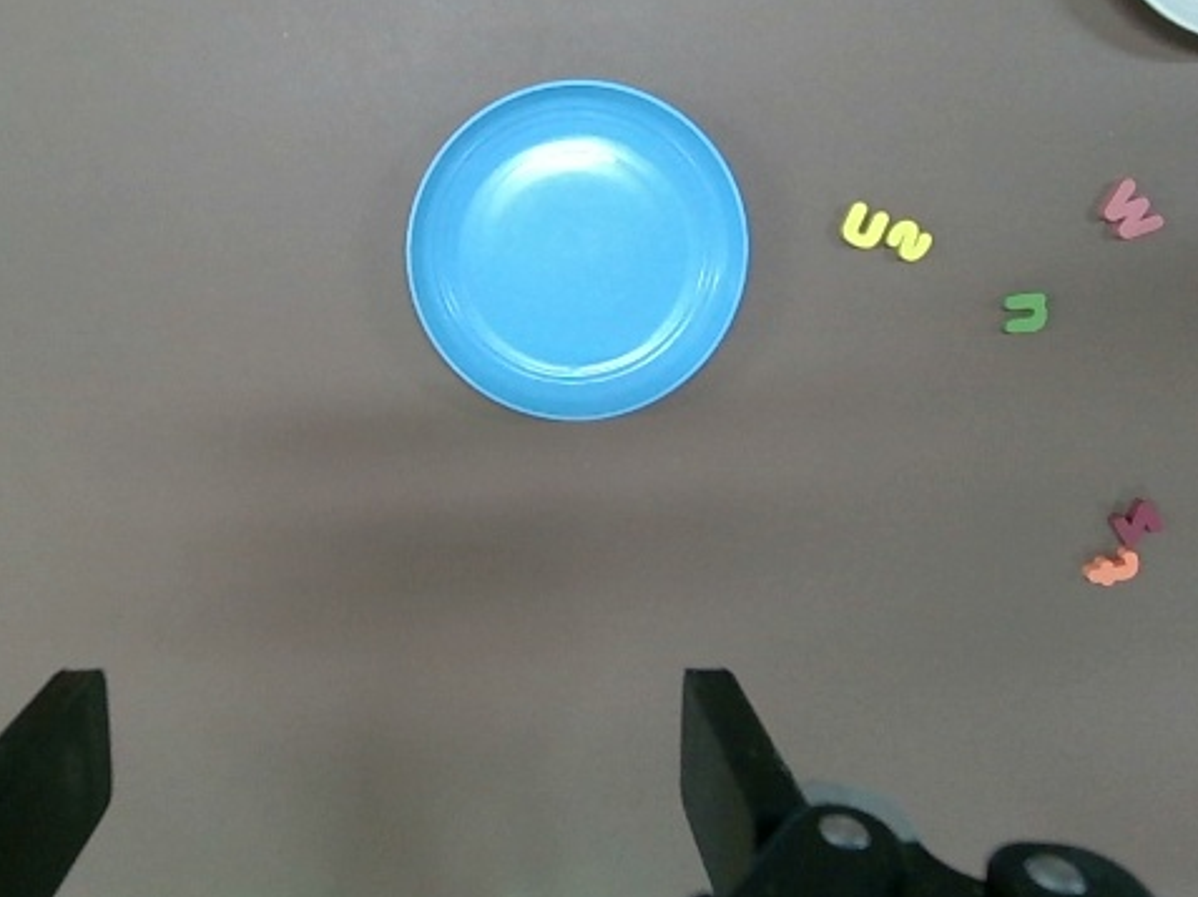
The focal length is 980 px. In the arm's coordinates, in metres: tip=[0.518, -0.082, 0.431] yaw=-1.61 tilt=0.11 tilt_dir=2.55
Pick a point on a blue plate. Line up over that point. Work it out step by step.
Blue plate: at (578, 224)
Spot straight below the gripper: (484, 296)
Gap right in the picture ~ 0.056 m
Gap up in the picture ~ 0.042 m
Picture right, in the arm's axes = (cos(yaw), sin(yaw)) = (cos(-1.61), sin(-1.61)) = (-0.039, -0.999)
Picture up, in the arm's axes = (-sin(yaw), cos(yaw)) = (0.999, -0.039)
Move = gap right * picture right + gap up * picture up = 0.056 * (-0.039, -0.999) + 0.042 * (0.999, -0.039) = (0.040, -0.058) m
Goal = tip + move = (0.518, -0.082) + (0.040, -0.058) = (0.558, -0.140) m
Length of the move = sqrt(0.040**2 + (-0.058)**2) = 0.070 m
Lined up before the move (within 0.02 m)? 0.070 >= 0.02, so no
